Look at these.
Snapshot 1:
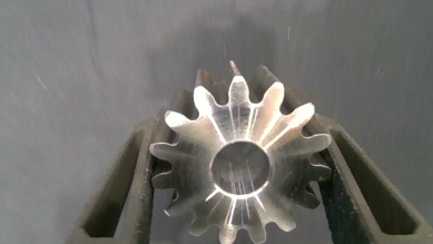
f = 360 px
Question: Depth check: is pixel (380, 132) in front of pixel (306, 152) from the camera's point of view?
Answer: nope

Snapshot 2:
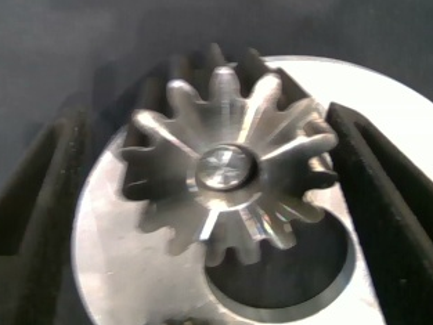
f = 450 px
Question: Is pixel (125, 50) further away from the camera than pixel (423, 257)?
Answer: yep

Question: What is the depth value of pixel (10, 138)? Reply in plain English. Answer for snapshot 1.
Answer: Maybe 0.181 meters.

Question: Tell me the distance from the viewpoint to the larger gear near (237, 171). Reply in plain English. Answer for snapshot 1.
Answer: Approximately 0.100 meters.

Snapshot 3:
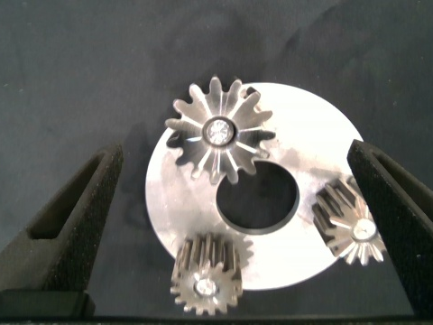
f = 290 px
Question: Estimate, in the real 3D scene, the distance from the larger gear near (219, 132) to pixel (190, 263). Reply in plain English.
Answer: Around 0.084 meters.

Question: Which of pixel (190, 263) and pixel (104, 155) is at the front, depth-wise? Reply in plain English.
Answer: Pixel (104, 155), I think.

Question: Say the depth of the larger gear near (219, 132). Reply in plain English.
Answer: Depth: 0.135 meters.

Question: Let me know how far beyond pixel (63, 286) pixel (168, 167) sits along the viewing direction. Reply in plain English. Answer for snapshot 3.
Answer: Approximately 0.099 meters.

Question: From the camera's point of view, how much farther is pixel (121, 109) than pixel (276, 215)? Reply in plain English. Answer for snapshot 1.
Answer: Looks like 0.076 meters.

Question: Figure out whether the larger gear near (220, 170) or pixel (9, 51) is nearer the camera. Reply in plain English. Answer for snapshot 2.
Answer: The larger gear near (220, 170) is the nearer one.

